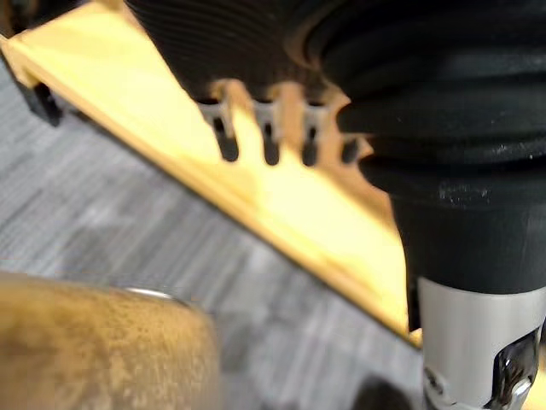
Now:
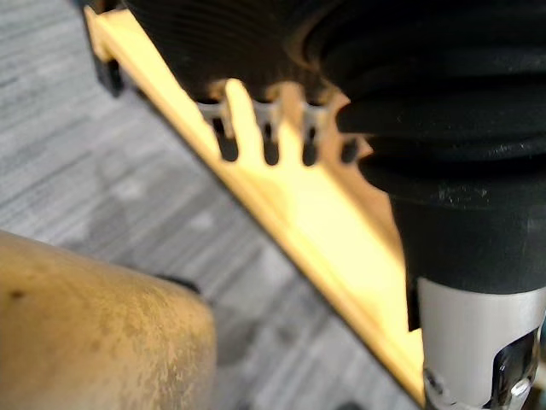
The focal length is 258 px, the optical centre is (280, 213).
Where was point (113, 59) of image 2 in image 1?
[41, 84]
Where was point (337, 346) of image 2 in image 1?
[346, 325]
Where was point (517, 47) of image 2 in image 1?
on the gripper
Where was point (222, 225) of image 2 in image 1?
[204, 234]
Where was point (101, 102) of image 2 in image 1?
[41, 135]
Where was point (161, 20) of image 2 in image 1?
on the gripper
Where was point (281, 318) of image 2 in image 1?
[286, 312]
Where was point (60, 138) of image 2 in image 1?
[6, 183]
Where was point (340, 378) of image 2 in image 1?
[356, 355]
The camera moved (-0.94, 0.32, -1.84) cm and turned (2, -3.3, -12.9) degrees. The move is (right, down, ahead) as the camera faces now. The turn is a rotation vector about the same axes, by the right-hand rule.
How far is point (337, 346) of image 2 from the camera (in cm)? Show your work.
Match in image 1: (346, 325)
Lens distortion: small
Without the rotation = (346, 325) rotated by (-2, 3.3, 12.9) degrees = (334, 352)
Shift in y = 352 - 346 = 6 px, too small to triangulate
Depth ~ 61.6 cm
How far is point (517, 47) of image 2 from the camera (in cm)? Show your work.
Match in image 1: it moves with the camera, so can't triangulate
Depth ~ 4.1 cm
